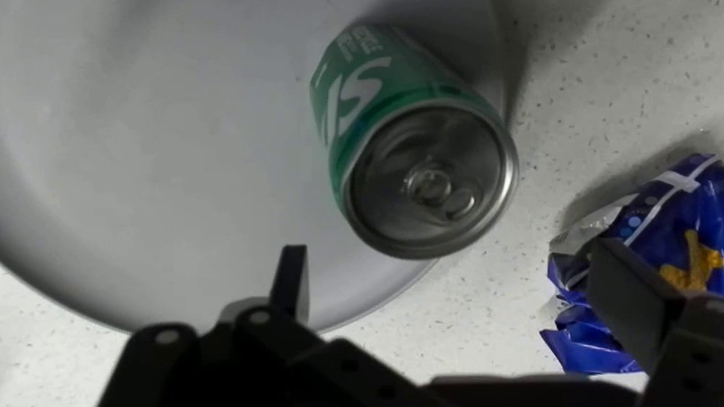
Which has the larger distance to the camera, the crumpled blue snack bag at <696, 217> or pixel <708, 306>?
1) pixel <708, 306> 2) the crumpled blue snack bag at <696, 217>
2) the crumpled blue snack bag at <696, 217>

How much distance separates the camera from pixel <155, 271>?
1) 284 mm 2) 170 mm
1) 284 mm

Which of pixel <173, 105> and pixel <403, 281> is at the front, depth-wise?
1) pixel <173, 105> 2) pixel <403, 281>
1) pixel <173, 105>

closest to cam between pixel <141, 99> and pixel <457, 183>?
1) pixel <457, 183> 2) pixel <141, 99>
1) pixel <457, 183>

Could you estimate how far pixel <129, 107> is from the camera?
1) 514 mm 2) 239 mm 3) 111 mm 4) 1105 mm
2) 239 mm

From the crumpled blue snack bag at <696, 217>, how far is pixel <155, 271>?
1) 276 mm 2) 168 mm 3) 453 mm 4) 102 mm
1) 276 mm

